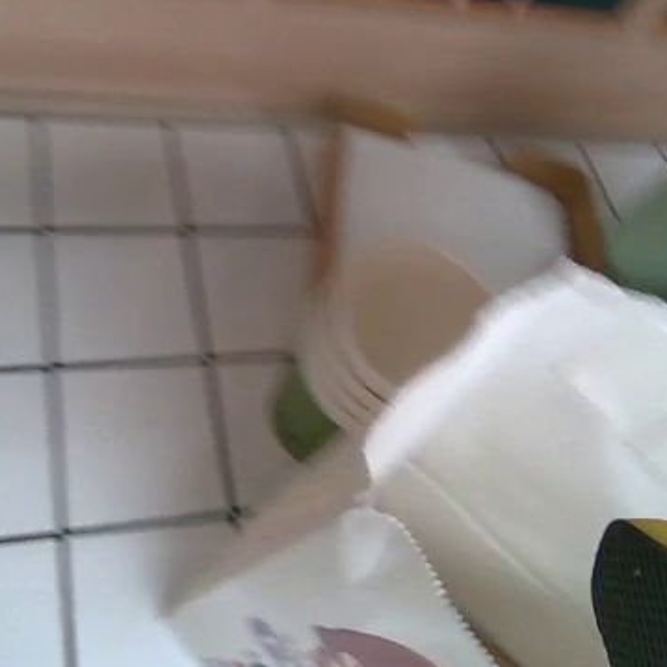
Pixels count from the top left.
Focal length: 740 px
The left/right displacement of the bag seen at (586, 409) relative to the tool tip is 12.1 cm to the right.
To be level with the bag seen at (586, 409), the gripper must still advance 13.8 cm.
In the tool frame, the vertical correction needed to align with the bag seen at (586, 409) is 7.8 cm down.
